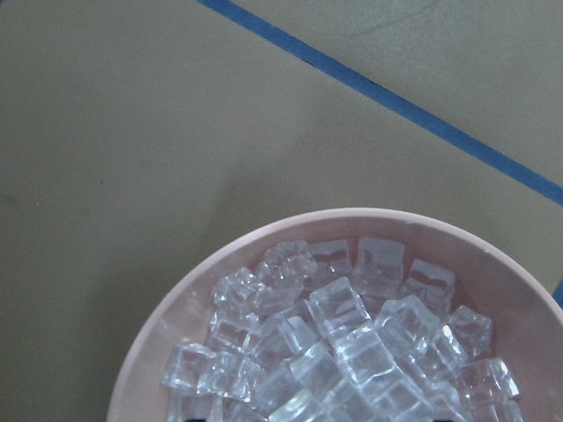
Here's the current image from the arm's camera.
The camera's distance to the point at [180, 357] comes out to 20.2 cm.
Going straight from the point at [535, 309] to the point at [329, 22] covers 19.5 cm.
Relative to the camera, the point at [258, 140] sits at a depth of 25.6 cm.
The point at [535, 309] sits 16.9 cm from the camera.
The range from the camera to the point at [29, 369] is 26.0 cm.
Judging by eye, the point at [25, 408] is 26.0 cm from the camera.
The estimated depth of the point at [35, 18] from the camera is 25.5 cm.
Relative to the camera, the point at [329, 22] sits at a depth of 25.4 cm.
